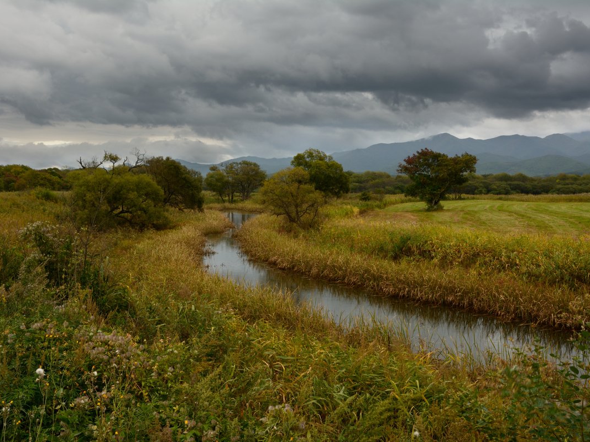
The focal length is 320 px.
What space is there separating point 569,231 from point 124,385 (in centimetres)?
2180

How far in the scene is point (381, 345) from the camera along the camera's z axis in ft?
22.6

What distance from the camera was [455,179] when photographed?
27289 mm

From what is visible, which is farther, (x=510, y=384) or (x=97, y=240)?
(x=97, y=240)

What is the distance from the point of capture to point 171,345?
14.3 feet

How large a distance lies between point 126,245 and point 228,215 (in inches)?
1060

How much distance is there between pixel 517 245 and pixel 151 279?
1409cm

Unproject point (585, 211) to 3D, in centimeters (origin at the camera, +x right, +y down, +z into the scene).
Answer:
(1938, -61, 2136)

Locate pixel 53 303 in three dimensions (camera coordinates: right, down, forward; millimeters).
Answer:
(-3606, 1227, 4787)

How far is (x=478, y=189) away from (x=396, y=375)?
7555cm

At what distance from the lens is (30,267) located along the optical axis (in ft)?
19.8

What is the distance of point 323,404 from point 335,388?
10.2 inches

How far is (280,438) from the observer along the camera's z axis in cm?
311

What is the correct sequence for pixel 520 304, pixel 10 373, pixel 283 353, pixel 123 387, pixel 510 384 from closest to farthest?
pixel 510 384 → pixel 10 373 → pixel 123 387 → pixel 283 353 → pixel 520 304

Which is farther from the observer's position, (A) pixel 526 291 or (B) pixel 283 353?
(A) pixel 526 291

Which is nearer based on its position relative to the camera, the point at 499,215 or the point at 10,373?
the point at 10,373

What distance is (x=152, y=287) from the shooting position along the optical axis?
939 centimetres

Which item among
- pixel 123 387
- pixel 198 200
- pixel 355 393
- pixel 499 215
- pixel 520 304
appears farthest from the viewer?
pixel 198 200

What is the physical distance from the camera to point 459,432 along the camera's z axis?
350 centimetres

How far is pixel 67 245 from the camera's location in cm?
711

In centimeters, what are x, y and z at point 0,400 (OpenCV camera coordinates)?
(-243, 148, 264)

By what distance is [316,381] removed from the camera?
179 inches

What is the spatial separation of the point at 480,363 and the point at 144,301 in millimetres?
6908
